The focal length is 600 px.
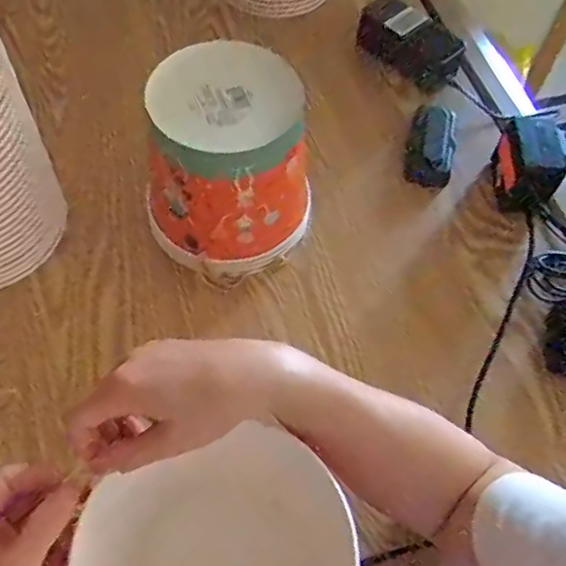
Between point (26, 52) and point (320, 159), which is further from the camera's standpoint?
point (26, 52)

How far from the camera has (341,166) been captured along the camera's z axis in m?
0.66

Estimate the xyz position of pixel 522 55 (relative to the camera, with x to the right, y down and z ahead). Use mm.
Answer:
(453, -430, 1131)

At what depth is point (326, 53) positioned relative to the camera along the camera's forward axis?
75.9 cm

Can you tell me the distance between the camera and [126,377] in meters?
0.33

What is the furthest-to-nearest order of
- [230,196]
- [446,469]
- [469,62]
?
[469,62] → [230,196] → [446,469]

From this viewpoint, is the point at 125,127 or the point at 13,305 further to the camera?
the point at 125,127

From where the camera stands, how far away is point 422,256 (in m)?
0.62

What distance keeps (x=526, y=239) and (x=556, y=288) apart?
0.194ft

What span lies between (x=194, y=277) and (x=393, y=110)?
12.52 inches

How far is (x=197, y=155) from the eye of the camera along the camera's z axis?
18.61 inches

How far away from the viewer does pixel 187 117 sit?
48.9 cm

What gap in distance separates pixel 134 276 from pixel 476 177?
37.8 cm

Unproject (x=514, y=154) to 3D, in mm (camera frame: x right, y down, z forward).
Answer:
(241, -134, 622)

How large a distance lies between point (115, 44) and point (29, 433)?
1.637 feet

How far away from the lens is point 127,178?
643mm

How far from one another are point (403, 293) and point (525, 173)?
0.607ft

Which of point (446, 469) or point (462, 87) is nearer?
point (446, 469)

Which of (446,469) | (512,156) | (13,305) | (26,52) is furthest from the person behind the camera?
(26,52)

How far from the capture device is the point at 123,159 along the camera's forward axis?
656 mm

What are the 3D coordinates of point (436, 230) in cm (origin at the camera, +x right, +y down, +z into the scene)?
(16.2, -5.5, 63.3)

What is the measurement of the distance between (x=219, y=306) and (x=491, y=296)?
0.27m

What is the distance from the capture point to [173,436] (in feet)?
1.11
